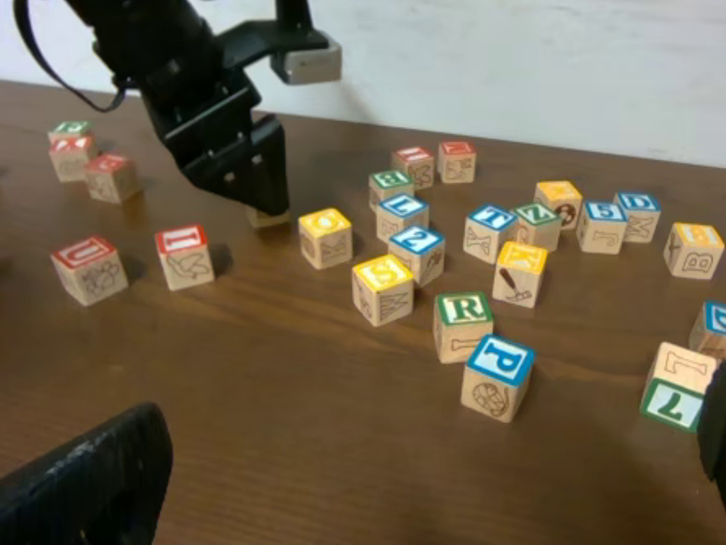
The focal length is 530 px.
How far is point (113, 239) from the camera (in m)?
0.407
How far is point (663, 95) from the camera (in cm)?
54.5
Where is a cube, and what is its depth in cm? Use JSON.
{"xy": [498, 364], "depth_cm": 27.8}
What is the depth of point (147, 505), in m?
0.083
